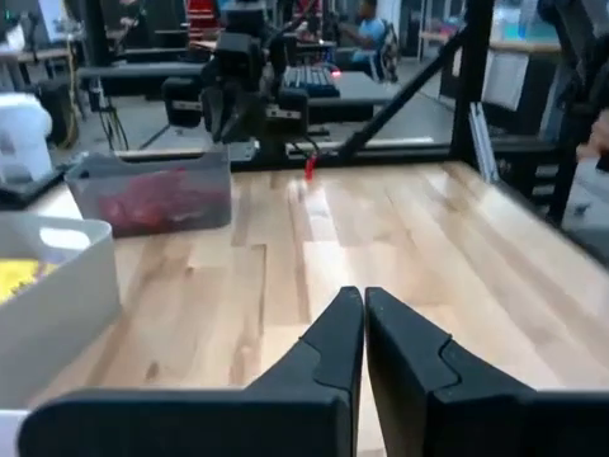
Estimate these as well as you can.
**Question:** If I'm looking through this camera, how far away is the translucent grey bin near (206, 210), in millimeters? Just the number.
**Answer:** 536

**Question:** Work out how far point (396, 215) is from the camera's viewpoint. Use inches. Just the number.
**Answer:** 22.1

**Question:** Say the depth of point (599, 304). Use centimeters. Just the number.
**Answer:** 36.9

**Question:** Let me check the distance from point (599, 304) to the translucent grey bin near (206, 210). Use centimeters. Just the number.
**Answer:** 44.7

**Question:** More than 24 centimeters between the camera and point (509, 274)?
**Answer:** Yes

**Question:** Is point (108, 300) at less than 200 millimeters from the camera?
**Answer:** No

